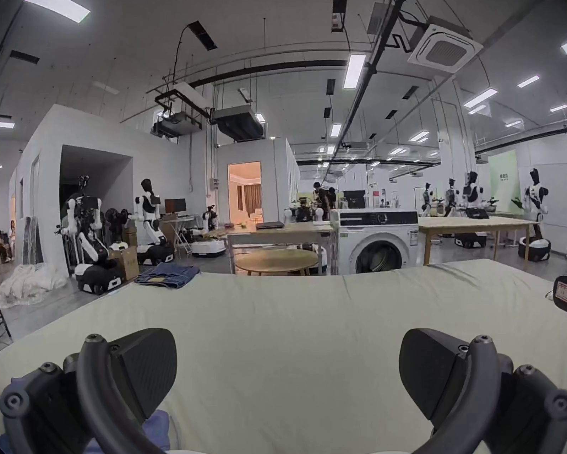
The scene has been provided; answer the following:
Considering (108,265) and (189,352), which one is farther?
(108,265)

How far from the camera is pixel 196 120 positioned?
16.752ft

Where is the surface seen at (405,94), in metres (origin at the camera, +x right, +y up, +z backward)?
(4.720, 5.194, -5.827)

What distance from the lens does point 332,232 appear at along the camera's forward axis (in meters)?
1.44

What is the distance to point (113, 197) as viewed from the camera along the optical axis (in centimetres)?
390.5

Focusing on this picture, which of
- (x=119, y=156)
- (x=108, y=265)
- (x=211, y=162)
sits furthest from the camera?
(x=211, y=162)

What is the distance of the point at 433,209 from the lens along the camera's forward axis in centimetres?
529.2

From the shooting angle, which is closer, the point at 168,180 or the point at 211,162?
the point at 168,180

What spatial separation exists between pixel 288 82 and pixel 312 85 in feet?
2.98

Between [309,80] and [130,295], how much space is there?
7.39 meters

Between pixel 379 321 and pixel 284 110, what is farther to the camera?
pixel 284 110

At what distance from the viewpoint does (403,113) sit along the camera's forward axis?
702.6 centimetres

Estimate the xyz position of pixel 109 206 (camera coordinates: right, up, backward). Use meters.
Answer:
(-4.489, 0.555, -3.938)

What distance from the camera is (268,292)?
0.74m

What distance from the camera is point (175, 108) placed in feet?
14.85

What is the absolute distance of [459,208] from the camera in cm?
378.6

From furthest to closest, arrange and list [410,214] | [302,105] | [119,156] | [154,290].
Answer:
[302,105] > [119,156] > [410,214] > [154,290]

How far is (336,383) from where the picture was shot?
0.951 ft

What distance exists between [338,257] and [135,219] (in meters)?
3.39

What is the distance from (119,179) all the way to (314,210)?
4671mm

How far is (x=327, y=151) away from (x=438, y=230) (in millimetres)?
7846

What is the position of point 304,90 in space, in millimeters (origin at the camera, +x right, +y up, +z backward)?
(737, 4972, -6274)

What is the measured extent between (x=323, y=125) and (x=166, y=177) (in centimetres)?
674.0
